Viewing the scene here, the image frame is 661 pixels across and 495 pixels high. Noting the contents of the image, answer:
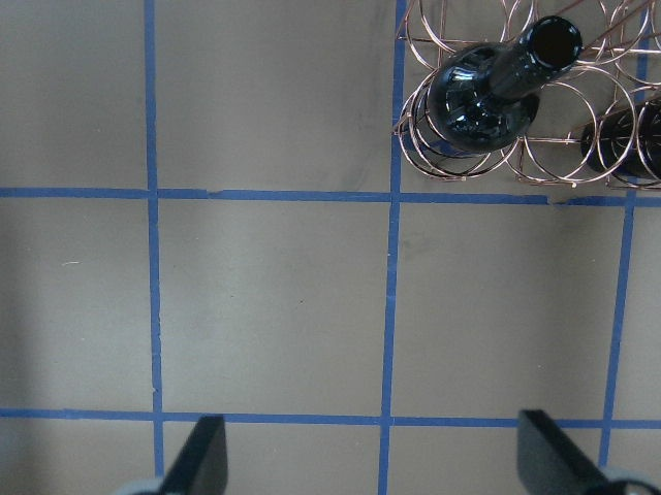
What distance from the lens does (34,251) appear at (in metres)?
0.488

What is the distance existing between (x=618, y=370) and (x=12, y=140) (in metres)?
0.664

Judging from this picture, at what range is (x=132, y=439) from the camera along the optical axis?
51.5 centimetres

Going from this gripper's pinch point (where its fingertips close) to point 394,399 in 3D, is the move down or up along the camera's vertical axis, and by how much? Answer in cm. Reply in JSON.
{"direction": "down", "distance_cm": 10.5}

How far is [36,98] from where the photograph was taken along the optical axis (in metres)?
0.467

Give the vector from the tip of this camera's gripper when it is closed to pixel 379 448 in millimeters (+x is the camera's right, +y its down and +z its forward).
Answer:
(36, 161, 356)

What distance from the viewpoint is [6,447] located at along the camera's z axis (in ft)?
1.696

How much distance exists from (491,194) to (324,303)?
0.202 m

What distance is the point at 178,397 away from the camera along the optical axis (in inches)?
20.01

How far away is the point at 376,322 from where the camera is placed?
496mm

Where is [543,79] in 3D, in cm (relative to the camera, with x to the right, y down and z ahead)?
(9.9, -7.8, 22.7)

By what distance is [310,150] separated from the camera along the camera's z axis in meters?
0.473

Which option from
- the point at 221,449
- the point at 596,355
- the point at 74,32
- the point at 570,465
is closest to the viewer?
the point at 570,465

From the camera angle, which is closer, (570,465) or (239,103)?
(570,465)

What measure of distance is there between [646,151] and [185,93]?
0.404m

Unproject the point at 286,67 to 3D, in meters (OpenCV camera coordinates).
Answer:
(-0.049, -0.172, 0.463)

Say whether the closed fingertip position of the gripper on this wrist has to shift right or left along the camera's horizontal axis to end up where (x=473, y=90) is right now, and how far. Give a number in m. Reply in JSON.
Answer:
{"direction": "right", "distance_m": 0.072}

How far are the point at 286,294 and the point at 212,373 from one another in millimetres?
117

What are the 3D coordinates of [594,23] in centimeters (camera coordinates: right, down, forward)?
(24.9, -21.4, 45.8)

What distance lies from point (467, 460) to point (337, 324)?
0.682 ft

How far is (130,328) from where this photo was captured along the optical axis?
1.634ft

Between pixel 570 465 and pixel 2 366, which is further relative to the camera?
pixel 2 366

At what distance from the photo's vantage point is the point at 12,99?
467 millimetres

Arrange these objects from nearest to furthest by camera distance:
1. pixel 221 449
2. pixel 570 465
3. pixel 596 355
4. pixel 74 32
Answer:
pixel 570 465
pixel 221 449
pixel 74 32
pixel 596 355

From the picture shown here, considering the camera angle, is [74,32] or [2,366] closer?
[74,32]

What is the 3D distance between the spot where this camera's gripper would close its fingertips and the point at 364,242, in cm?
33.2

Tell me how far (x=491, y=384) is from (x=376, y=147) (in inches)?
10.85
